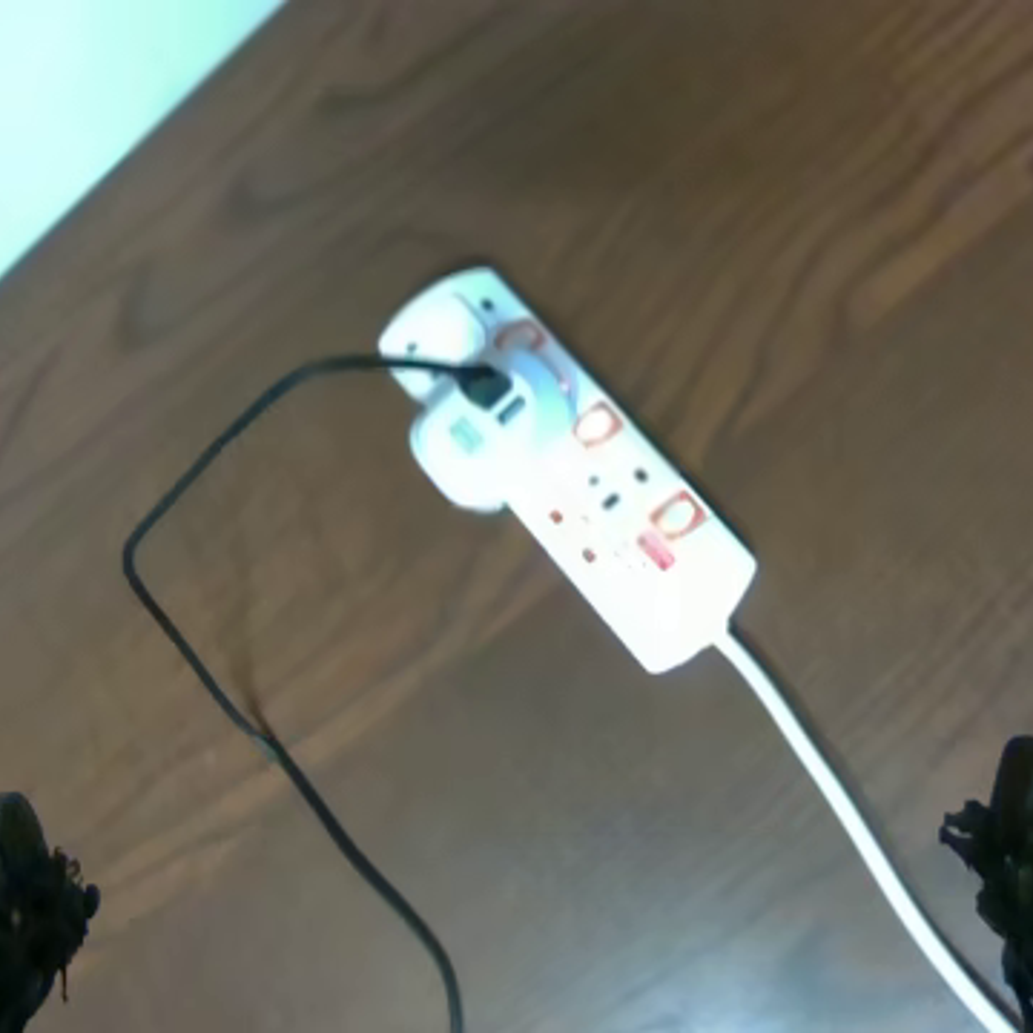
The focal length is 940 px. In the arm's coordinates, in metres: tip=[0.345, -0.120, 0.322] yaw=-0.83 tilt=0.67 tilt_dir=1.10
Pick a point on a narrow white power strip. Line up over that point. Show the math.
Narrow white power strip: at (532, 446)
Spot straight below the gripper: (695, 731)
Gap right in the image ~ -0.060 m
Gap up in the image ~ 0.118 m
Image right, in the arm's axes = (cos(yaw), sin(yaw)) = (cos(-0.83), sin(-0.83)) = (0.675, -0.738)
Image up, in the arm's axes = (-sin(yaw), cos(yaw)) = (0.738, 0.675)
Move = gap right * image right + gap up * image up = -0.060 * (0.675, -0.738) + 0.118 * (0.738, 0.675) = (0.047, 0.124) m
New position = tip + move = (0.345, -0.120) + (0.047, 0.124) = (0.392, 0.004) m
Distance to move = sqrt(0.047**2 + 0.124**2) = 0.133 m
Lined up to begin with (within 0.02 m)? 0.133 >= 0.02, so no
